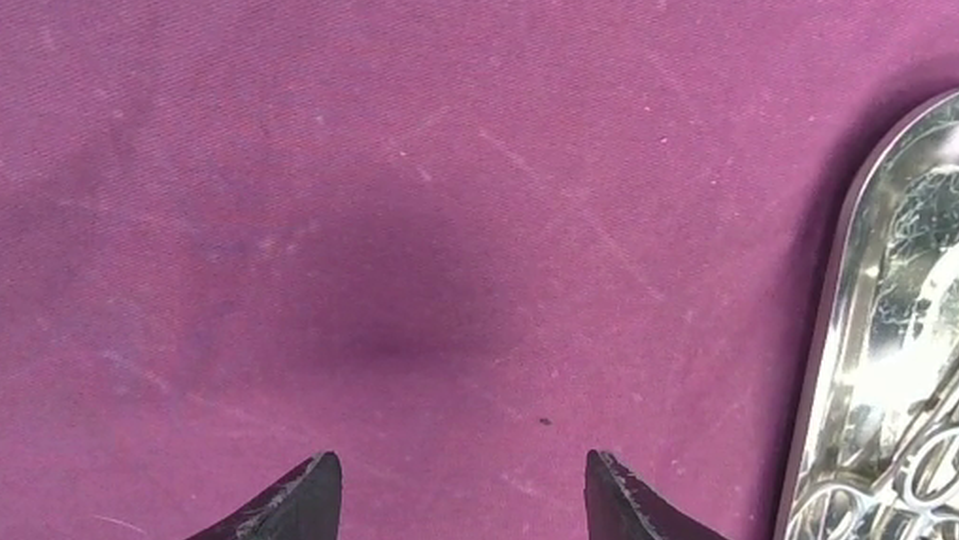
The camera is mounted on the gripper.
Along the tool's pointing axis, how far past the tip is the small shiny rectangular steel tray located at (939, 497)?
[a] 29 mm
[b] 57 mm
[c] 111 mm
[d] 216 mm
[a] 29 mm
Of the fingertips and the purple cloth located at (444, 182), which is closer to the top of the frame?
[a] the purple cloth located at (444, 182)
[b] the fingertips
[a] the purple cloth located at (444, 182)
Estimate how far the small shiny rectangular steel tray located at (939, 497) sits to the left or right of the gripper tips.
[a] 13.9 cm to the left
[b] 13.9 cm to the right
[b] 13.9 cm to the right
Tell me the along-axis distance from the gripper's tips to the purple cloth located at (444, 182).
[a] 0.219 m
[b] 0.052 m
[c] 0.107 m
[b] 0.052 m
